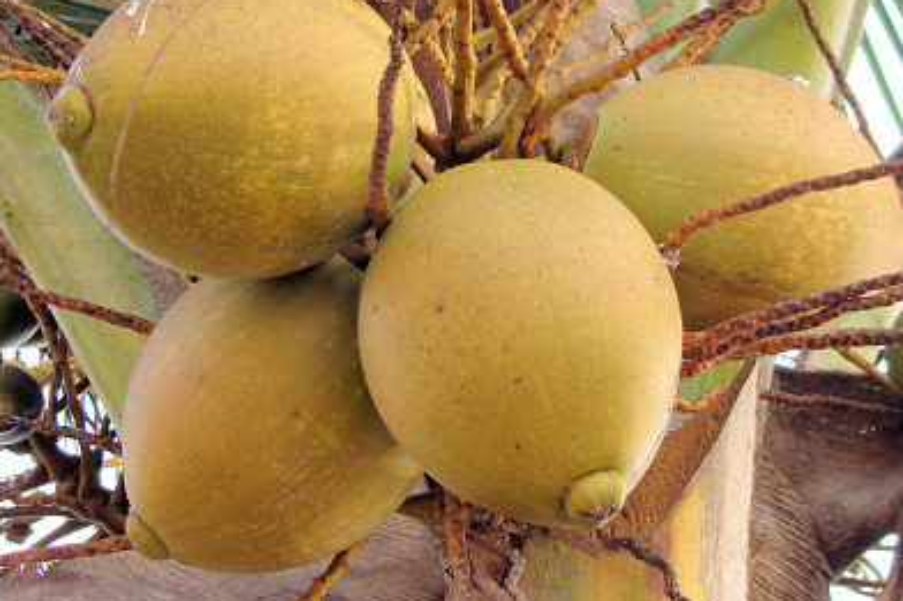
(1) Depth reading at the yellow coconut at 236,120?
Solution: 1166 millimeters
(2) Tell me: the point at 551,565 or the point at 217,49, which is nearer the camera?
Solution: The point at 217,49
(3) Along the viewing direction, how far away is the point at 247,339?
Solution: 1246 millimeters
(4) Depth to the point at 574,493, please.
Solution: 1148 millimeters
